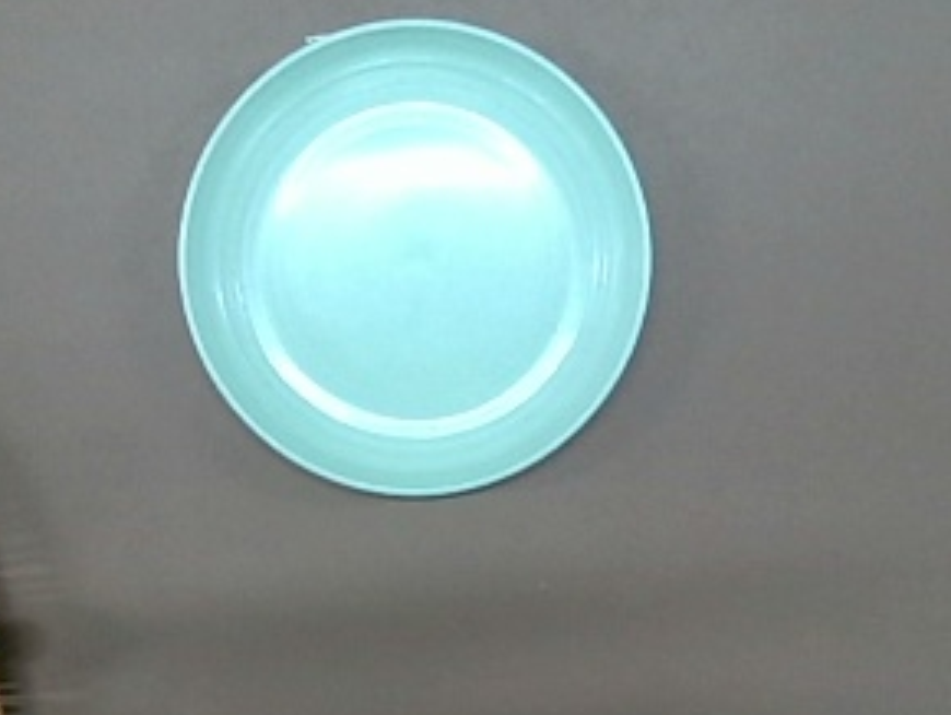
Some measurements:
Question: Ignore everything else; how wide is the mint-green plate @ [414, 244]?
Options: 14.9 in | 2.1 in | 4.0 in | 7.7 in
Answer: 7.7 in

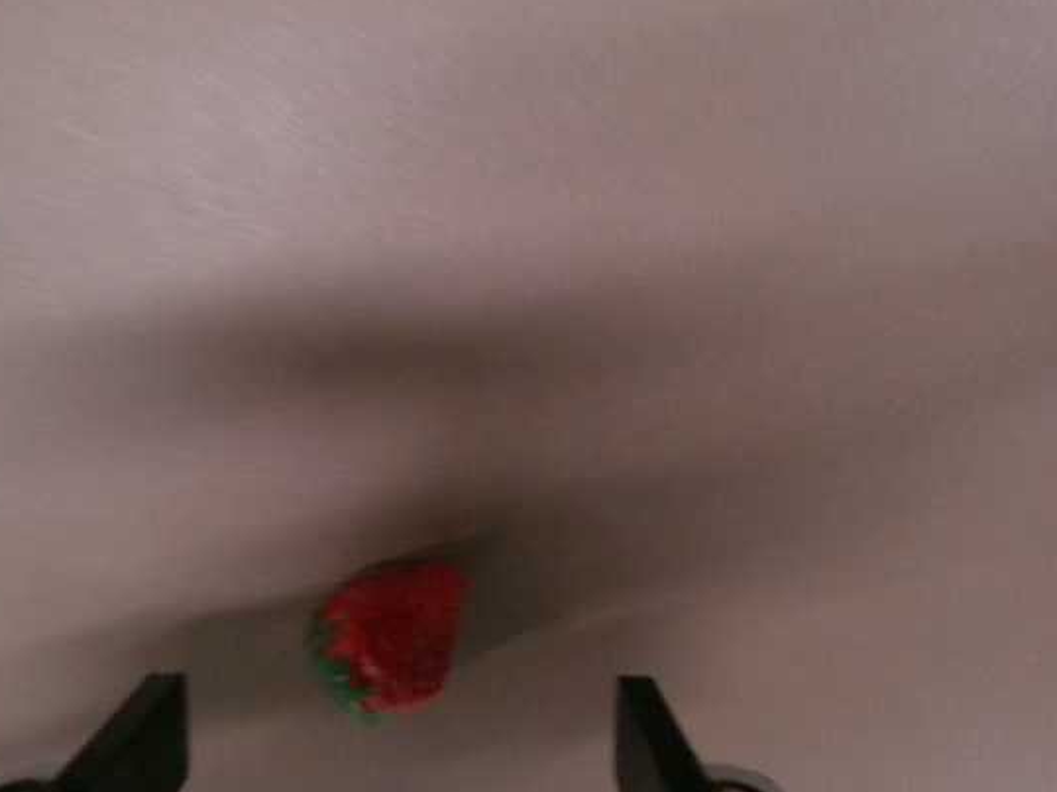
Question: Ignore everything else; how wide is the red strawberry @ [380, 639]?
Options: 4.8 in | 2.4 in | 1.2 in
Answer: 1.2 in

